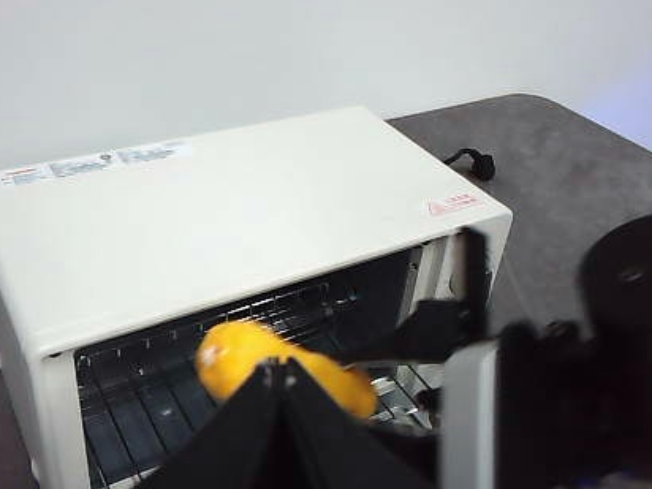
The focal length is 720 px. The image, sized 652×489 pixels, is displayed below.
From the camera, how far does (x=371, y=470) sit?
0.089 meters

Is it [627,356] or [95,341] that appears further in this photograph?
[95,341]

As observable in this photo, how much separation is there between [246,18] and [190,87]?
0.111 m

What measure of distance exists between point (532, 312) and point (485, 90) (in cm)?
54.0

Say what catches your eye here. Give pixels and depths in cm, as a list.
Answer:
- small red-printed sticker [453, 206]: 54.1 cm

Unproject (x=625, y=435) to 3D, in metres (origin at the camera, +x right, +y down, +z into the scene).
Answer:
(0.117, 0.075, 0.293)

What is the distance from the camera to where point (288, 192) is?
54.0 centimetres

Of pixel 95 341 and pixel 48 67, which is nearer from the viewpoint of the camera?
pixel 95 341

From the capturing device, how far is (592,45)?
1.263 meters

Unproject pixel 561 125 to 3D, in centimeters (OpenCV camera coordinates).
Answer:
(36.4, -18.5, 114.5)

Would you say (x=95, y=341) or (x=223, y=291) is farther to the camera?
(x=223, y=291)

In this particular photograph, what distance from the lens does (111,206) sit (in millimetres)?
501

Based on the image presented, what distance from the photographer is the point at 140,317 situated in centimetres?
41.0

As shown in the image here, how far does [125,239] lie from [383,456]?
1.323 feet

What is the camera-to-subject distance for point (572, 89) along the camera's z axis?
51.32 inches

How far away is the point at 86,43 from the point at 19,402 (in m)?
0.458

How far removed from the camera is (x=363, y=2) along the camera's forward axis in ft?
3.190

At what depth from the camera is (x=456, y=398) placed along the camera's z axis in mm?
285
